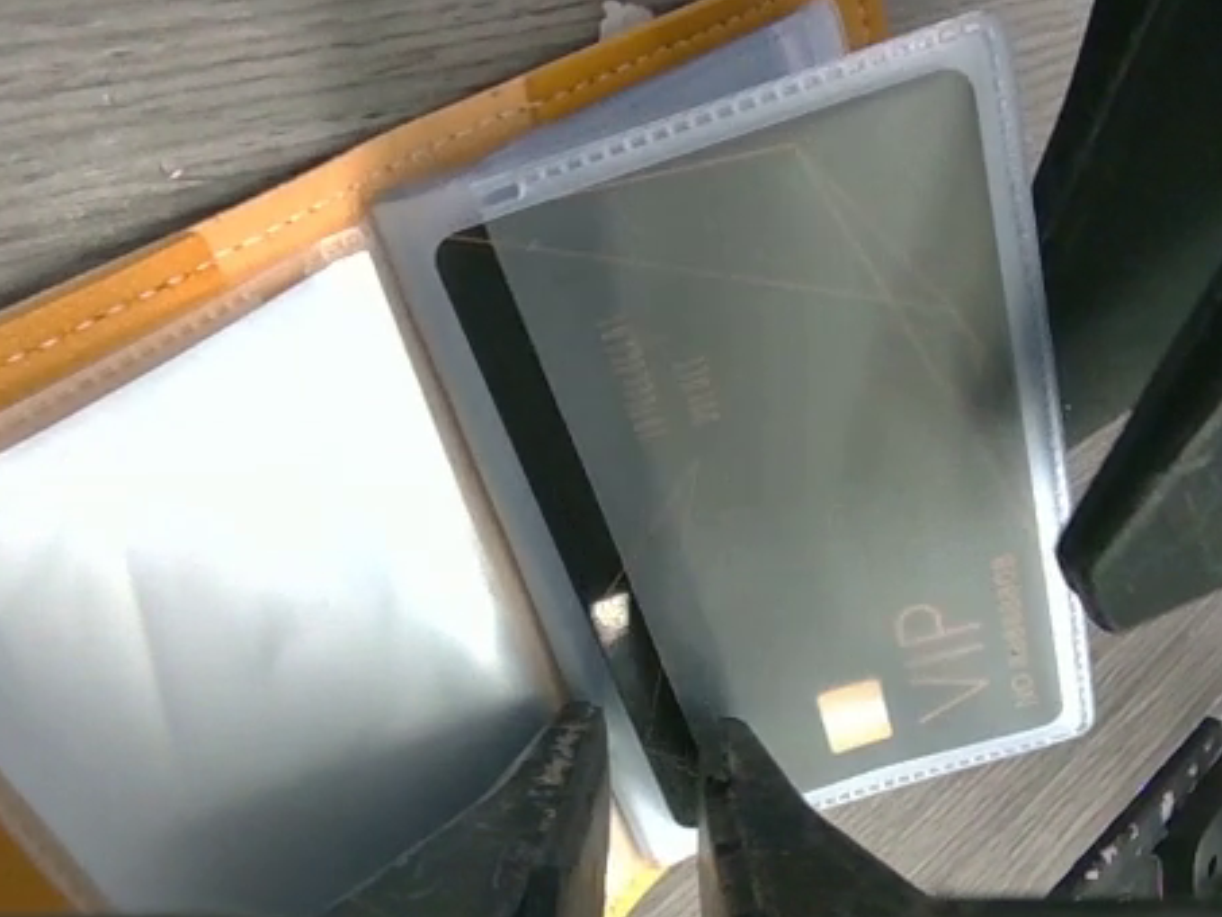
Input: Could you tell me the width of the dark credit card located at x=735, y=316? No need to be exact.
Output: 5 cm
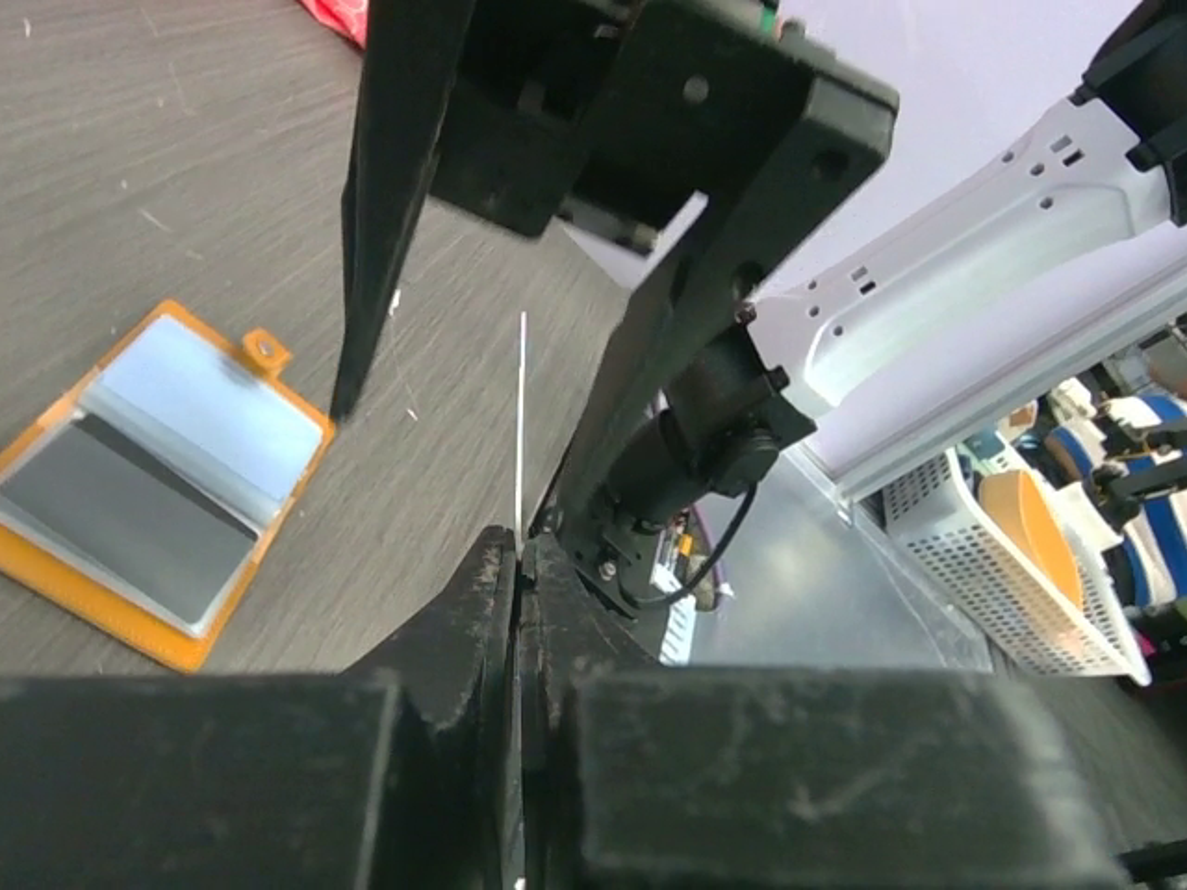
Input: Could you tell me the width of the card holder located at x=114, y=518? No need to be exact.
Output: 10 cm
